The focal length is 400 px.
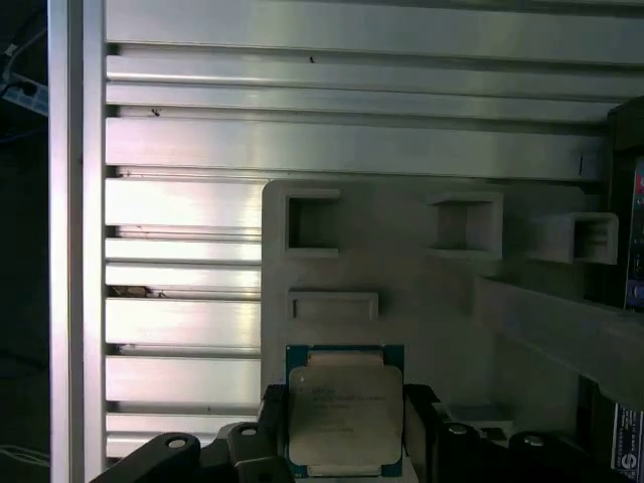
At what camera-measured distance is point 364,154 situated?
0.27m

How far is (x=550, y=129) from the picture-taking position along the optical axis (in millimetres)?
269

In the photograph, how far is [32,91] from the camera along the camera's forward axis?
1033 millimetres

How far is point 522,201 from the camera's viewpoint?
0.26 metres

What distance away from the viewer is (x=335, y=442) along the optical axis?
147mm

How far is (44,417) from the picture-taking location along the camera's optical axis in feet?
3.60

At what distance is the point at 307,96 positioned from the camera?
263 millimetres

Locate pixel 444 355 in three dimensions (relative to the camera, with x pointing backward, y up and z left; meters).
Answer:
(-0.267, -0.073, -0.083)

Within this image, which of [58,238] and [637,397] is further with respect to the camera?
[58,238]

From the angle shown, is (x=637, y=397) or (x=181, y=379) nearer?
(x=637, y=397)

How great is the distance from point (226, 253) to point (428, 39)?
195 mm

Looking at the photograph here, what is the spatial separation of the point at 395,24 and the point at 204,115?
5.52 inches

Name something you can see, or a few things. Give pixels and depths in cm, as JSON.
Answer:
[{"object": "fixture plate", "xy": [403, 292], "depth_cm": 26.4}, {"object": "cpu", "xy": [344, 411], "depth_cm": 14.7}]

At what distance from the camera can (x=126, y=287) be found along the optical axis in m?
0.27

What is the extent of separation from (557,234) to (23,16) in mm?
1362

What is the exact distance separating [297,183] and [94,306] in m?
0.16

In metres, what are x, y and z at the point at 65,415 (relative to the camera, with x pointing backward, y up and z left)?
(-0.267, -0.114, 0.172)

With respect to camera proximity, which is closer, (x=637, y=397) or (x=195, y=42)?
(x=637, y=397)
